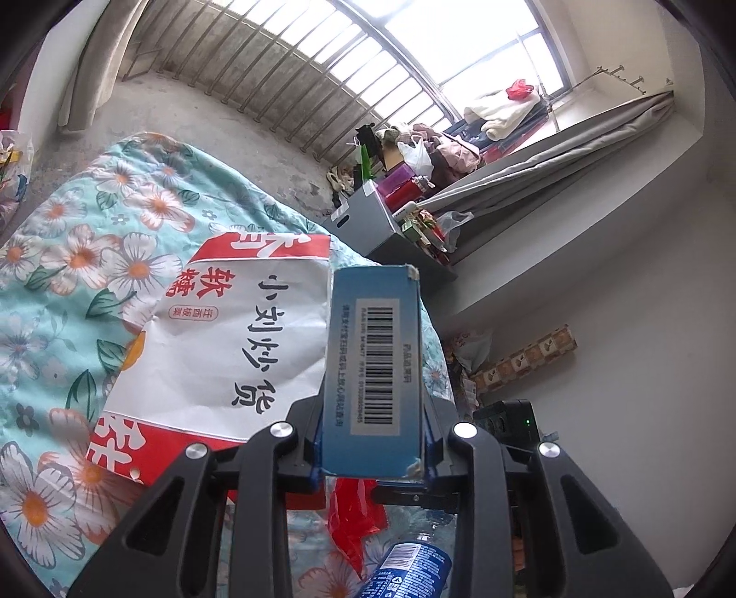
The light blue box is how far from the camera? 77 millimetres
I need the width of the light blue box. 29 millimetres
